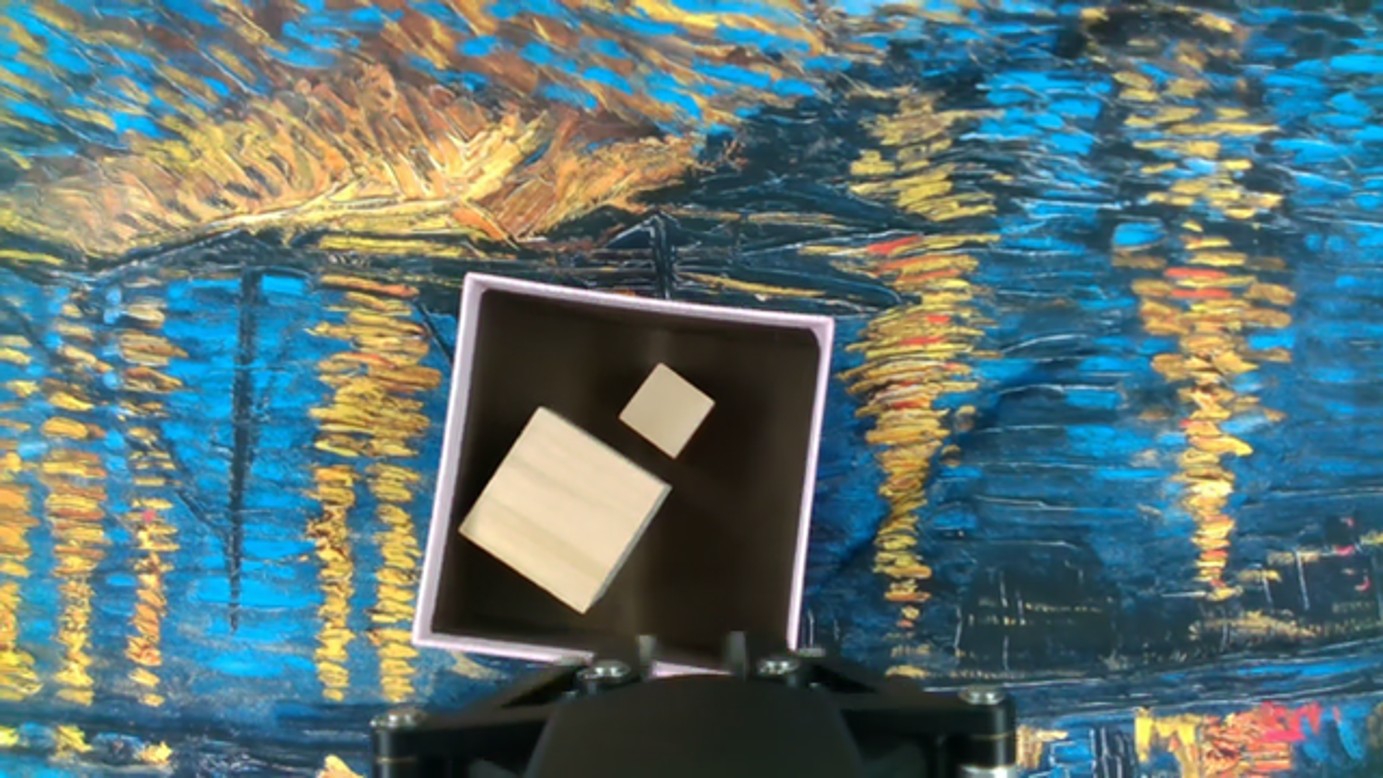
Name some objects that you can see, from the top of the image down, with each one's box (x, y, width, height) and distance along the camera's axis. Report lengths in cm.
1. open square box: [413, 274, 421, 394]; 44.2 cm
2. wooden block: [620, 363, 95, 95]; 42.3 cm
3. wooden block: [460, 408, 210, 206]; 39.3 cm

